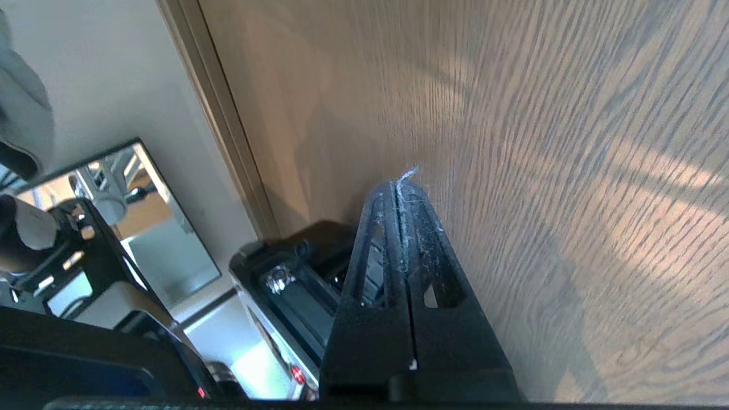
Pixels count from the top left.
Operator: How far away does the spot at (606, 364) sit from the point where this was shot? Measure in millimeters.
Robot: 383 millimeters.
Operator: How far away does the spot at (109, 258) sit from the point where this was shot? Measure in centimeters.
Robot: 46.2 centimeters.
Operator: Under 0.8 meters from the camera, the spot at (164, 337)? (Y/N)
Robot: Y.
